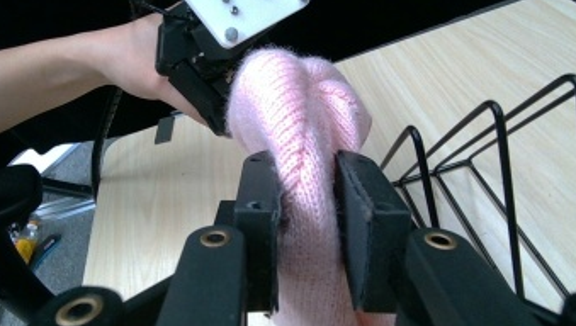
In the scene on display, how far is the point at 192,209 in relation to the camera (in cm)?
37.8

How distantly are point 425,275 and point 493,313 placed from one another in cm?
1.1

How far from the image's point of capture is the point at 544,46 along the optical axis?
0.406 m

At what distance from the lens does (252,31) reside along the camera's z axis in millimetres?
184

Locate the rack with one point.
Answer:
(505, 179)

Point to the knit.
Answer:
(304, 128)

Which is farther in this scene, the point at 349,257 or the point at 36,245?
the point at 36,245

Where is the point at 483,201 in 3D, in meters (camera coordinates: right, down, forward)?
(0.161, 0.032, 0.314)

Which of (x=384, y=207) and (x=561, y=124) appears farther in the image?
(x=561, y=124)

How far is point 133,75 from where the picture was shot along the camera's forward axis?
0.259m

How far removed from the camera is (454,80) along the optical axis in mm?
405

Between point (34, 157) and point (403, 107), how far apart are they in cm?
155.7

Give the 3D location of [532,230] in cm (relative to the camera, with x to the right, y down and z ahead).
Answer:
(18.6, 5.1, 29.1)

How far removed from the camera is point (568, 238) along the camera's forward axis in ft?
0.922

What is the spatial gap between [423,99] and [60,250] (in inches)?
52.90

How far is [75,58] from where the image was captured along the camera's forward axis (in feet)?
0.889

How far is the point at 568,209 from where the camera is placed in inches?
11.59

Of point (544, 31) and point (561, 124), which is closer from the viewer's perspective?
point (561, 124)

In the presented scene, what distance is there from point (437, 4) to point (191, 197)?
1.119 meters
